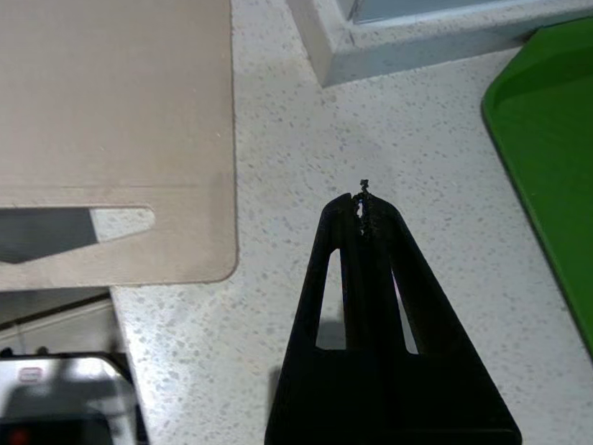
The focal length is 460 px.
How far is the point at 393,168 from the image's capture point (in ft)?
1.07

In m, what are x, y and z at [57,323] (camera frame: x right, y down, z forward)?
(-0.563, 0.238, 1.115)

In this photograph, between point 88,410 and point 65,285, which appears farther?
point 88,410

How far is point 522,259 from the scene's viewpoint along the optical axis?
0.33 meters

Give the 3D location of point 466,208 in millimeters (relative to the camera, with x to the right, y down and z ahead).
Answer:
(122, -10, 328)

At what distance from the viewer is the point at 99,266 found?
27.5cm

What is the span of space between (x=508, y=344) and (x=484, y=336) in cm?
1.8

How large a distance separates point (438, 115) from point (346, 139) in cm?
7.8

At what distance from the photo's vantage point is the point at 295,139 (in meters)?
0.32

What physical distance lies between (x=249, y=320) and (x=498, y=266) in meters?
0.18

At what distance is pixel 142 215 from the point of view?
29.0 cm

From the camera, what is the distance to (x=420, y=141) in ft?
1.10

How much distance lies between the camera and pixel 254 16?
1.115ft

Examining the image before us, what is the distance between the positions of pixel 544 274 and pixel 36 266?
0.33m

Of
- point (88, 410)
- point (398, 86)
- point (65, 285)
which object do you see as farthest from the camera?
point (88, 410)

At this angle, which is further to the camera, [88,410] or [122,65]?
[88,410]

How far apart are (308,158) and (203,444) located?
0.19 metres

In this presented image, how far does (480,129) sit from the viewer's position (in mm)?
349

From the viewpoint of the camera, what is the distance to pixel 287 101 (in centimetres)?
32.6

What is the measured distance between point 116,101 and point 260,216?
119mm

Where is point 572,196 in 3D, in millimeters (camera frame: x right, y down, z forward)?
(210, -20, 345)

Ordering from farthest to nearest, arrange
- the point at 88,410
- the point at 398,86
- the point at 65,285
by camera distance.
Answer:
the point at 88,410
the point at 398,86
the point at 65,285
